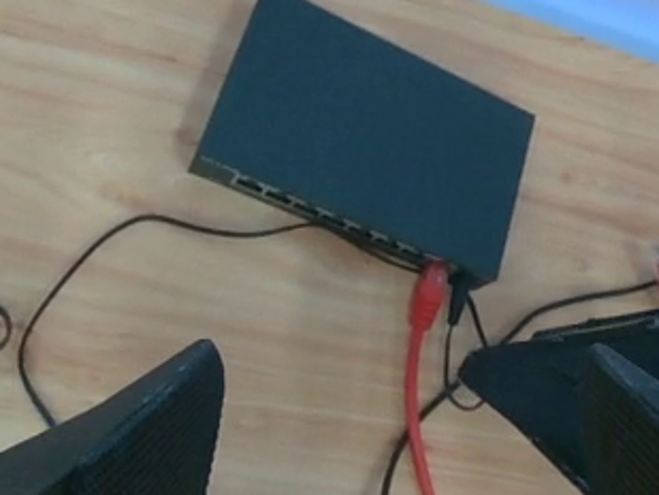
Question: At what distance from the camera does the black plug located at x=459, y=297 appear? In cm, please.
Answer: That's 41.2 cm.

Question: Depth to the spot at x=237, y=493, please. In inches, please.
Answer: It's roughly 14.5 in from the lens.

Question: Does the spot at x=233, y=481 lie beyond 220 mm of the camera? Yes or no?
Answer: yes

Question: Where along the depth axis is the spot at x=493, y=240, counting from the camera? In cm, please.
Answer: It's about 41.6 cm away.

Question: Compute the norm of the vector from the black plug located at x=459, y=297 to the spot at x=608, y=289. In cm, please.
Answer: Close to 10.7 cm.

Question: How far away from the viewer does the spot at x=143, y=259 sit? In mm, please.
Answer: Around 383 mm.

